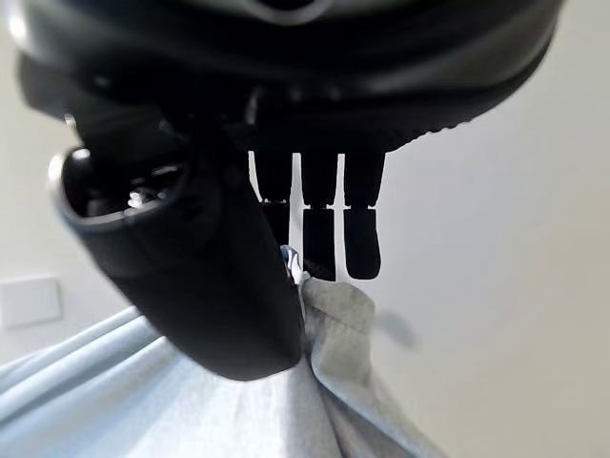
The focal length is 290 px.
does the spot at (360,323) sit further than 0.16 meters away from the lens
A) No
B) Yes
A
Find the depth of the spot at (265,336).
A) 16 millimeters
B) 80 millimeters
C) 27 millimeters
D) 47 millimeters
B
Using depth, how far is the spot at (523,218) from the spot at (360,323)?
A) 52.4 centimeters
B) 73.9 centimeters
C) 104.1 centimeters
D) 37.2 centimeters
D
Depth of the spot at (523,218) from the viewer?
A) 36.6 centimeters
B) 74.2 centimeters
A
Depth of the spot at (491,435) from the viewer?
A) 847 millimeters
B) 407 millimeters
B
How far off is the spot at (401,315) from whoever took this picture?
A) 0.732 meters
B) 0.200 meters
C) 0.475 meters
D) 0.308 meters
C
